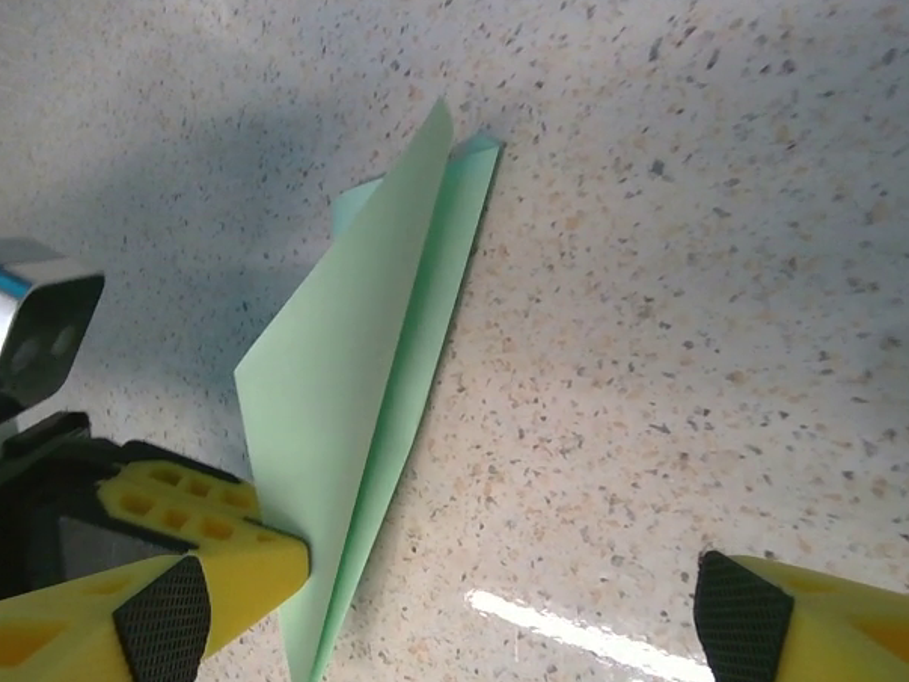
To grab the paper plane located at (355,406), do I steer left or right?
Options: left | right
left

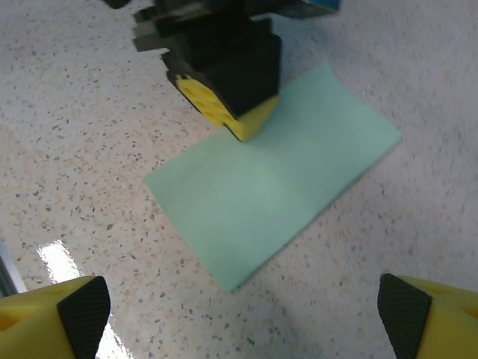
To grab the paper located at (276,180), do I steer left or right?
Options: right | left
right

